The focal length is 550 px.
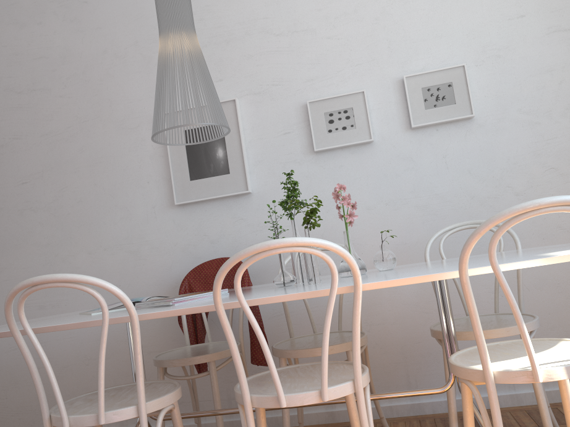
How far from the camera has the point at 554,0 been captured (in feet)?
9.11

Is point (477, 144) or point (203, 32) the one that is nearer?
point (477, 144)

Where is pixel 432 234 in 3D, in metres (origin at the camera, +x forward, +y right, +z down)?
(2.81, 0.75, 0.11)

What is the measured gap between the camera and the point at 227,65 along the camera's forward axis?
306 centimetres

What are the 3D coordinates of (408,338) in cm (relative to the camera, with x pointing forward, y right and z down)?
(280, 63, 64)

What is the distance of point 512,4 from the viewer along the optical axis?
9.21 ft

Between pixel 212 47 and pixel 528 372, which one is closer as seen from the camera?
pixel 528 372

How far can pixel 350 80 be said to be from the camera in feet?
9.62

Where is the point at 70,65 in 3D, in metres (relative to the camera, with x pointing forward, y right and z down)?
(3.22, -1.26, -0.87)

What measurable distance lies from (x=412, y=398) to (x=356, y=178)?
45.8 inches

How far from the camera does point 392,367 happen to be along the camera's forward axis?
2.81 m

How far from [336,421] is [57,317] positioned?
4.91 ft

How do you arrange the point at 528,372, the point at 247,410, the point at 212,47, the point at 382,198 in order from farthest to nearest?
the point at 212,47, the point at 382,198, the point at 247,410, the point at 528,372

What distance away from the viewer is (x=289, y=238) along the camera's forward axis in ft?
4.43

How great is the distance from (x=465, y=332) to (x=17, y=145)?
2.71 meters

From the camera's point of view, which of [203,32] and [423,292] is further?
[203,32]

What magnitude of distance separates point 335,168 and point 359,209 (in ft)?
0.84

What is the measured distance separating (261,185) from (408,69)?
0.98 m

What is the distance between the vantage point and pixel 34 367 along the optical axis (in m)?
1.60

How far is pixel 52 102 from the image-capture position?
3233 mm

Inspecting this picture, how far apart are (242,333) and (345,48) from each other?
1584 mm

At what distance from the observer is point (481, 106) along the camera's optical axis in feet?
9.20

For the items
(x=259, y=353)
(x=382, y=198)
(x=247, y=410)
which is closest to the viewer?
(x=247, y=410)
